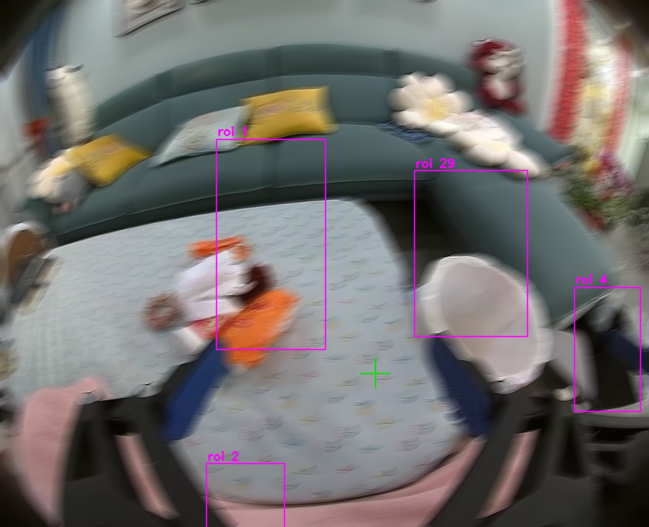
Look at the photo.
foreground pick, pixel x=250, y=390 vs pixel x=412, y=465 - Pixel x=412, y=465
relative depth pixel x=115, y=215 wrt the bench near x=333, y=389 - 21.6 inches
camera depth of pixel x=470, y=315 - 19.2 inches
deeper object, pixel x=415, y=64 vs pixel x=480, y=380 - Pixel x=415, y=64
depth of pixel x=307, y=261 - 17.9 inches
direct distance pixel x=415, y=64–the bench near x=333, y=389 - 67.7 inches
